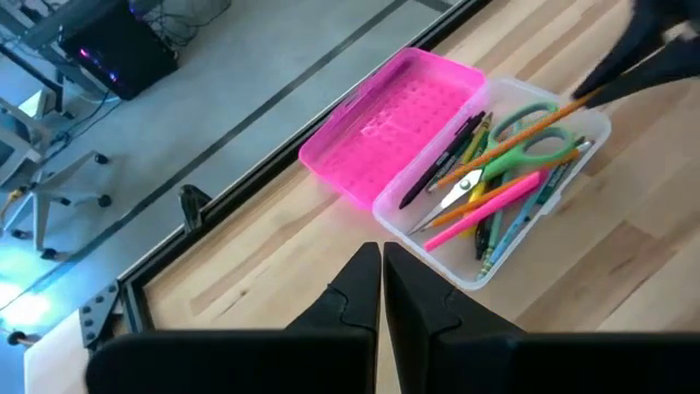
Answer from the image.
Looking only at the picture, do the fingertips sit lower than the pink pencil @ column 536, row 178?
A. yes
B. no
A. yes
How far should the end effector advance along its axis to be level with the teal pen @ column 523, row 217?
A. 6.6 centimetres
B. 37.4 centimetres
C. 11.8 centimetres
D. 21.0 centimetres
D. 21.0 centimetres
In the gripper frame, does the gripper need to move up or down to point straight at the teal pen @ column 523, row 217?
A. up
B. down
B. down
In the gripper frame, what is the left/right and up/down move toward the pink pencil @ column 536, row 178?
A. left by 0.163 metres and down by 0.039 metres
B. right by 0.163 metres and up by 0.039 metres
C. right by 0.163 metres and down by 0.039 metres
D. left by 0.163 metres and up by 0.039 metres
C. right by 0.163 metres and down by 0.039 metres
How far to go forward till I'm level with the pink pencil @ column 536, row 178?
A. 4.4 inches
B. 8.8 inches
B. 8.8 inches
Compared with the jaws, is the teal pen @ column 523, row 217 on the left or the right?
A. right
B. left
A. right
